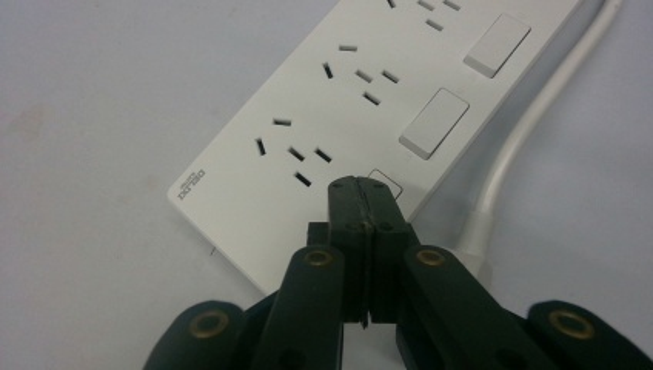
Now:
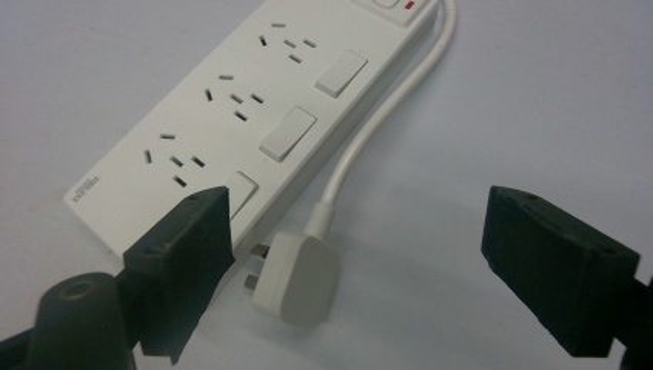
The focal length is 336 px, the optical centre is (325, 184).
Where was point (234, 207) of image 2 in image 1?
hidden
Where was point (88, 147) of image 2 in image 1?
[176, 128]
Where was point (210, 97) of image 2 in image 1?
[330, 74]
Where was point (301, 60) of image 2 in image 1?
[442, 27]
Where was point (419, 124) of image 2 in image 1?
[580, 109]
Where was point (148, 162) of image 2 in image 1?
[261, 154]
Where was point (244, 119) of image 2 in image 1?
[375, 103]
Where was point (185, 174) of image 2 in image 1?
[308, 171]
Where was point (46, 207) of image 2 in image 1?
[137, 197]
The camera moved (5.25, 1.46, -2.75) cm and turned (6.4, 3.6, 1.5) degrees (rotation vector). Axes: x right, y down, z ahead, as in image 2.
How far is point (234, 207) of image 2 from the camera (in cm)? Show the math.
Same point in image 1: hidden, so can't triangulate
Estimated depth: about 15.2 cm
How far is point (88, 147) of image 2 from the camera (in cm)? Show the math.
Same point in image 1: (176, 128)
Lens distortion: small
With the camera's turn undone = (176, 128) rotated by (-6.4, -3.6, -1.5) degrees = (151, 169)
Shift in x = 151 - 88 = 63 px
Pixels from centre = 151 - 325 = -174 px
Depth = (focal length * move right - pixels from centre * move ahead) / shift = (336 * 5.25 - (-174) * (-2.75)) / 63 = (1764 - 478.5) / 63 = 1285.5 / 63 = 20.4 cm
